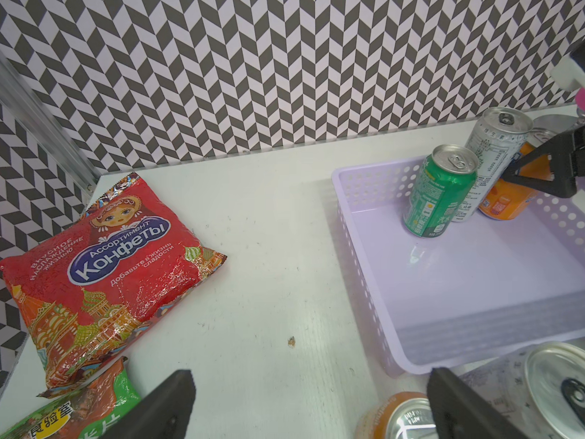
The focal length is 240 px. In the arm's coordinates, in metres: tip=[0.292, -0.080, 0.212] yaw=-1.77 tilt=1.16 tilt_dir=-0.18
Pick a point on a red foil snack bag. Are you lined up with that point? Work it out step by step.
Red foil snack bag: at (103, 278)
Where the gripper would land if lowered vertically: (306, 424)
Gap right in the image ~ -0.259 m
Gap up in the image ~ 0.140 m
Image right, in the arm's axes = (cos(yaw), sin(yaw)) = (cos(-1.77), sin(-1.77)) = (-0.198, -0.980)
Image up, in the arm's axes = (-sin(yaw), cos(yaw)) = (0.980, -0.198)
Move = gap right * image right + gap up * image up = -0.259 * (-0.198, -0.980) + 0.140 * (0.980, -0.198) = (0.188, 0.226) m
Goal = tip + move = (0.292, -0.080) + (0.188, 0.226) = (0.480, 0.146) m
Distance to move = sqrt(0.188**2 + 0.226**2) = 0.294 m
Lined up (within 0.02 m)? 0.294 >= 0.02, so no
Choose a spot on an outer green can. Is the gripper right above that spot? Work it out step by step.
Outer green can: at (447, 176)
Where the gripper would land if lowered vertically: (306, 424)
Gap right in the image ~ 0.172 m
Gap up in the image ~ 0.217 m
Image right, in the arm's axes = (cos(yaw), sin(yaw)) = (cos(-1.77), sin(-1.77)) = (-0.198, -0.980)
Image up, in the arm's axes = (-sin(yaw), cos(yaw)) = (0.980, -0.198)
Move = gap right * image right + gap up * image up = 0.172 * (-0.198, -0.980) + 0.217 * (0.980, -0.198) = (0.179, -0.212) m
Goal = tip + move = (0.292, -0.080) + (0.179, -0.212) = (0.471, -0.292) m
Distance to move = sqrt(0.179**2 + (-0.212)**2) = 0.277 m
Lined up (within 0.02 m)? 0.277 >= 0.02, so no
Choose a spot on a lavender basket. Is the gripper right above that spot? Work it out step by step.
Lavender basket: at (495, 287)
Where the gripper would land if lowered vertically: (306, 424)
Gap right in the image ~ 0.255 m
Gap up in the image ~ 0.140 m
Image right, in the arm's axes = (cos(yaw), sin(yaw)) = (cos(-1.77), sin(-1.77)) = (-0.198, -0.980)
Image up, in the arm's axes = (-sin(yaw), cos(yaw)) = (0.980, -0.198)
Move = gap right * image right + gap up * image up = 0.255 * (-0.198, -0.980) + 0.140 * (0.980, -0.198) = (0.087, -0.278) m
Goal = tip + move = (0.292, -0.080) + (0.087, -0.278) = (0.379, -0.358) m
Distance to move = sqrt(0.087**2 + (-0.278)**2) = 0.291 m
Lined up (within 0.02 m)? 0.291 >= 0.02, so no
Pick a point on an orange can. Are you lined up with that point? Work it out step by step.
Orange can: at (508, 198)
Where the gripper would land if lowered vertically: (306, 424)
Gap right in the image ~ 0.296 m
Gap up in the image ~ 0.245 m
Image right, in the arm's axes = (cos(yaw), sin(yaw)) = (cos(-1.77), sin(-1.77)) = (-0.198, -0.980)
Image up, in the arm's axes = (-sin(yaw), cos(yaw)) = (0.980, -0.198)
Move = gap right * image right + gap up * image up = 0.296 * (-0.198, -0.980) + 0.245 * (0.980, -0.198) = (0.181, -0.339) m
Goal = tip + move = (0.292, -0.080) + (0.181, -0.339) = (0.473, -0.419) m
Distance to move = sqrt(0.181**2 + (-0.339)**2) = 0.384 m
Lined up (within 0.02 m)? 0.384 >= 0.02, so no
